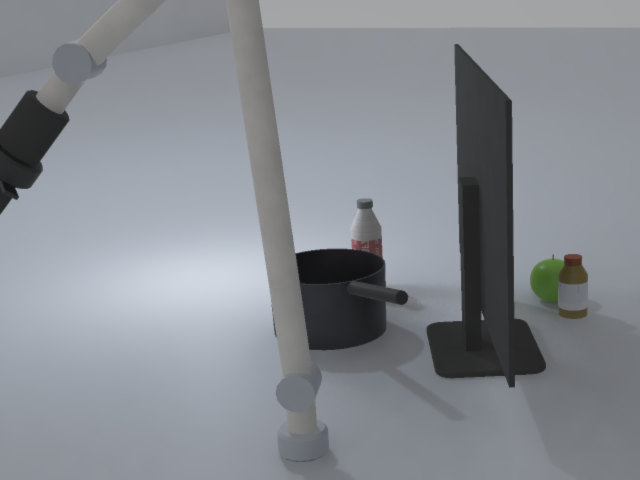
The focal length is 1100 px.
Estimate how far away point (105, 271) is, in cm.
230.3
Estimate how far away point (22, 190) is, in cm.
308.3
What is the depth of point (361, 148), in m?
3.36
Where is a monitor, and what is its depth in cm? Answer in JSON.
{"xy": [484, 240], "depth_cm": 164.5}
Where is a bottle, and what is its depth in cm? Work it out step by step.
Location: (573, 288)
Endpoints: (572, 254), (572, 318)
Size in pixels = 318 - 254 = 64 px
Physical size ~ 11.0 cm
Distance = focal length * physical size / size in pixels = 1100 * 11.0 / 64 = 189.1 cm
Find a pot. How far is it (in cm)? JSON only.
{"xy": [344, 302], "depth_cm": 178.8}
